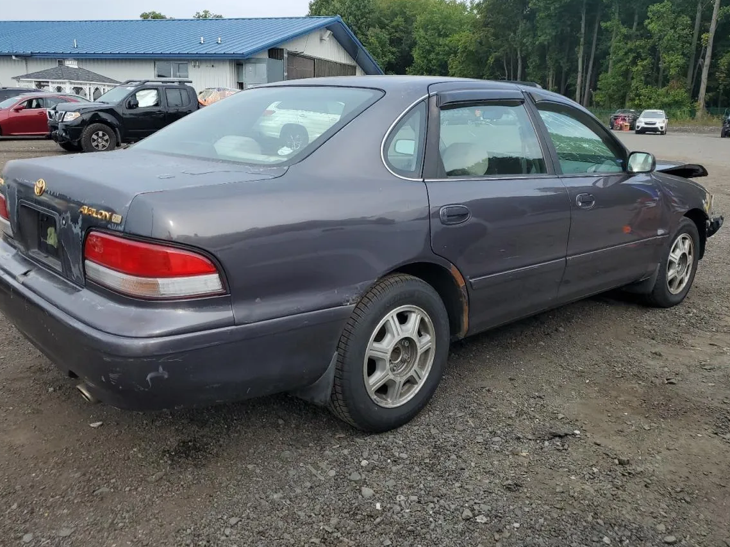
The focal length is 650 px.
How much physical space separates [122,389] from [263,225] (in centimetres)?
76

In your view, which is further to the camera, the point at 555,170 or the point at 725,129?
the point at 725,129

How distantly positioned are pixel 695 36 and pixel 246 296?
5870 cm

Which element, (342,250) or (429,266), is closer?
(342,250)

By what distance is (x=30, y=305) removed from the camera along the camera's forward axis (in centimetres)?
262

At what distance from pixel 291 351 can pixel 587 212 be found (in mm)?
2136

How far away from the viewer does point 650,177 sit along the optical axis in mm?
4434

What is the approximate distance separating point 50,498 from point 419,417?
161cm

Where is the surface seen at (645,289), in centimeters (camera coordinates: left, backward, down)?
(-200, -471, 11)

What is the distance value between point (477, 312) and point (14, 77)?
37890 millimetres

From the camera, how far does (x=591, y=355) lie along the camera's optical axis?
4.02m

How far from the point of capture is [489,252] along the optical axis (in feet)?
10.5

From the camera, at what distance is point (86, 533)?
225 centimetres

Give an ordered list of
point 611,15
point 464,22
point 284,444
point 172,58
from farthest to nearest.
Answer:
1. point 464,22
2. point 611,15
3. point 172,58
4. point 284,444

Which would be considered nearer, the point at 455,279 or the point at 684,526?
the point at 684,526

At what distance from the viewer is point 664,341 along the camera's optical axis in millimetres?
4297

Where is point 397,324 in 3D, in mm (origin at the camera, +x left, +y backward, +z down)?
(-143, -2875, 223)

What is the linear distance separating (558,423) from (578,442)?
6.9 inches

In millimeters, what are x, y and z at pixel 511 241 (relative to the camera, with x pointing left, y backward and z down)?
(-743, -3323, -161)

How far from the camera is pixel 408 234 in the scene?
282 centimetres

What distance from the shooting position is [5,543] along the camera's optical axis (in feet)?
7.16

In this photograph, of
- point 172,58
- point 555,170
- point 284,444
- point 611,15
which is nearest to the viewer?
point 284,444

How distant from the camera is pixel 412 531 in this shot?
2.35 m
